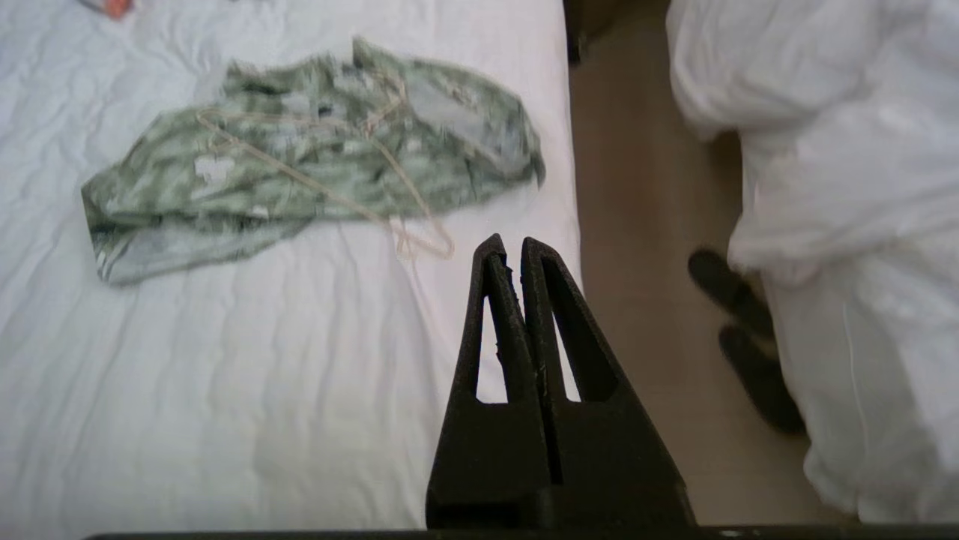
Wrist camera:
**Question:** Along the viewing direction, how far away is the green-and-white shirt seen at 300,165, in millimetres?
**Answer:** 644 mm

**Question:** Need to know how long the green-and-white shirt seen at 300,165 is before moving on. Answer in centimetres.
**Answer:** 57.9 cm

